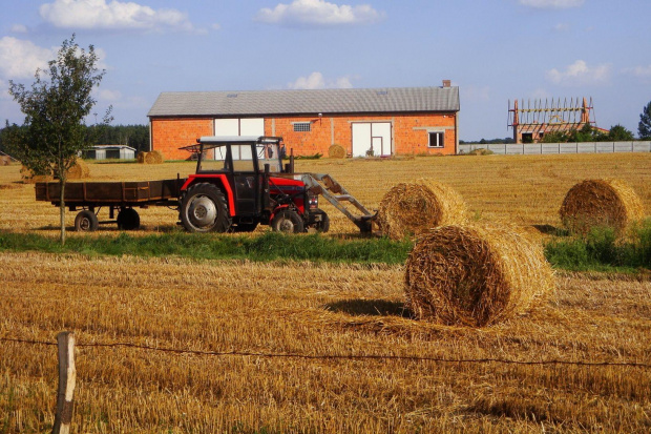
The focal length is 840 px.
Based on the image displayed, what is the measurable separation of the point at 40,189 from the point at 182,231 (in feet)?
11.8

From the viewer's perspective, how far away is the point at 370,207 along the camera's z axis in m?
22.1

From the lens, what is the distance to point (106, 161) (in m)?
50.8

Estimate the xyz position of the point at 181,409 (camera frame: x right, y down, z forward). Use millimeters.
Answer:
(-967, 1286, 5598)

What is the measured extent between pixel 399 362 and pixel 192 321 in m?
2.49

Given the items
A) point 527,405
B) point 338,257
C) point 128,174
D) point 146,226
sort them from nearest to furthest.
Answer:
point 527,405, point 338,257, point 146,226, point 128,174

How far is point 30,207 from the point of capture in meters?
23.3

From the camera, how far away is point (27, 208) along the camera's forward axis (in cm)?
2302

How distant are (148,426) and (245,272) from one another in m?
6.30

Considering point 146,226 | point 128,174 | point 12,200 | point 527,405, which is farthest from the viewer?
point 128,174

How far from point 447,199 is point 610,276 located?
397 centimetres

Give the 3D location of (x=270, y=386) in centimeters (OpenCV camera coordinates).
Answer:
(-40, 122, 605)

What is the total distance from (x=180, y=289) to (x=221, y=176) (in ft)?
16.9

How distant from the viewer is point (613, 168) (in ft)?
102

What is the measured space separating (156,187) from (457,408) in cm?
1225

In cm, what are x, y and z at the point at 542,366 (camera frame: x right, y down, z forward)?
(165, 113, 636)

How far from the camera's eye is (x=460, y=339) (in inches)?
294

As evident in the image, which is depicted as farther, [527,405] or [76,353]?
[76,353]

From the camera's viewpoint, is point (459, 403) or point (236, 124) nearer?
point (459, 403)

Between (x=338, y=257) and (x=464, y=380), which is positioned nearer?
(x=464, y=380)

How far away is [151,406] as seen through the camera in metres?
5.60

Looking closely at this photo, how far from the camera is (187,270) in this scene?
11.9 meters

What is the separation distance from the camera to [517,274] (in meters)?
7.95
